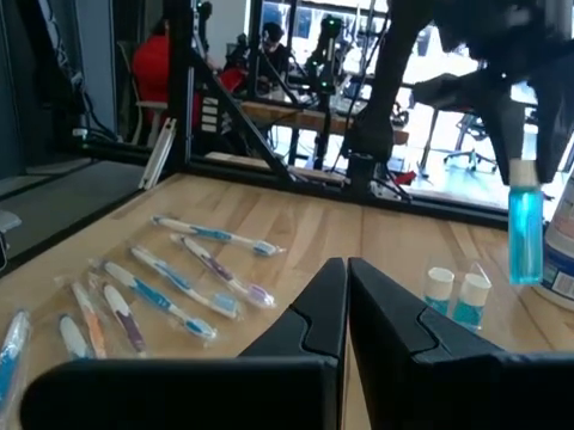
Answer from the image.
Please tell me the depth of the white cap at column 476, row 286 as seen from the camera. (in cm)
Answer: 32.1 cm.
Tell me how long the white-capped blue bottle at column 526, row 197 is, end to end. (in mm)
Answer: 88 mm.
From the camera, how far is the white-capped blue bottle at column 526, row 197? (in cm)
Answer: 27.1 cm.
